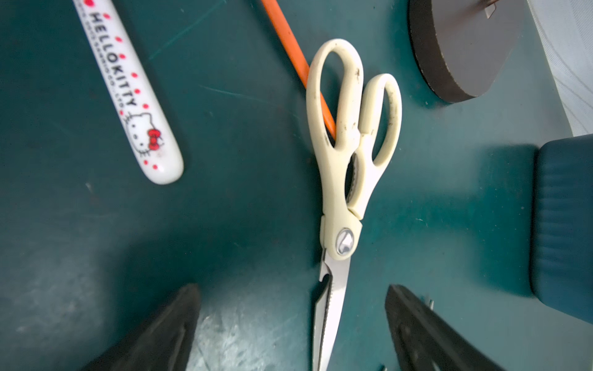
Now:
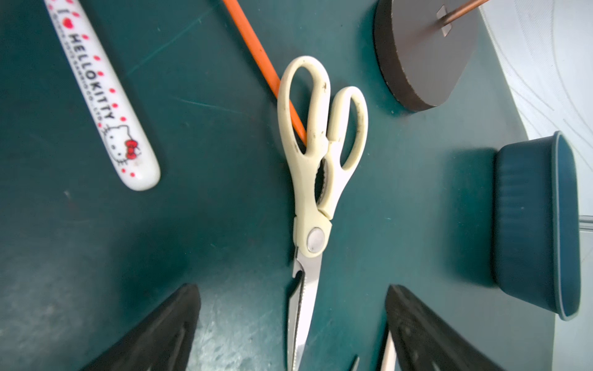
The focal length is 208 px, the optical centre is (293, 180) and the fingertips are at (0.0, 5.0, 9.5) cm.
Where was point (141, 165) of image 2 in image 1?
[164, 157]
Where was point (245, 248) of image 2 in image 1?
[269, 248]
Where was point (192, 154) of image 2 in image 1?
[216, 146]
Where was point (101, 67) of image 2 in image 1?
[123, 49]
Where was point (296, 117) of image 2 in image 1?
[325, 107]
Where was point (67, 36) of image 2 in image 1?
[88, 15]
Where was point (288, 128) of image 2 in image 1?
[318, 119]
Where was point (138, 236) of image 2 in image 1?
[160, 232]
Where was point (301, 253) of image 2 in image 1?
[330, 256]
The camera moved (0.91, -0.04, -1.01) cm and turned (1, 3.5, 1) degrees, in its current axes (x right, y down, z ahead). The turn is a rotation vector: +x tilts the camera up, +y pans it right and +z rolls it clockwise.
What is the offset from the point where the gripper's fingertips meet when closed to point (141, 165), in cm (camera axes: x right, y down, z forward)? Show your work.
In image 1: (164, 157)
Lens distortion: small
Corrected for the turn = (164, 157) rotated by (-1, -3.5, -1) degrees = (146, 162)
Parallax in x = 146 - 141 = 5 px, too small to triangulate
Depth by eye: about 8.9 cm
Right of the camera = (x - centre x) * depth / focal length = (141 - 293) * 8.9 / 208 = -6.5 cm
Down from the camera = (y - centre y) * depth / focal length = (165 - 180) * 8.9 / 208 = -0.6 cm
Offset = (right, down, depth) - fingertips = (-6.5, -0.6, 8.9) - (0.0, 5.0, 9.5) = (-6.5, -5.6, -0.6) cm
Is that point where the fingertips would close? no
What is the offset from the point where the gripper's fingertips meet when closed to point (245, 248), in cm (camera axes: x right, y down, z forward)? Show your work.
In image 1: (269, 248)
Lens distortion: small
Corrected for the turn = (269, 248) rotated by (-1, -3.5, -1) degrees = (257, 253)
Parallax in x = 257 - 245 = 12 px
Pixels from centre = 257 - 293 = -36 px
Depth = (focal length * move right - pixels from centre * move ahead) / parallax = (208 * 0.91 - (-36) * (-1.01)) / 12 = (189.28 - 36.36) / 12 = 152.92 / 12 = 12.7 cm
Right of the camera: about -3.0 cm
Down from the camera: about 4.0 cm
Offset = (right, down, depth) - fingertips = (-3.0, 4.0, 12.7) - (0.0, 5.0, 9.5) = (-3.0, -1.0, 3.2) cm
Is that point where the fingertips would close? no
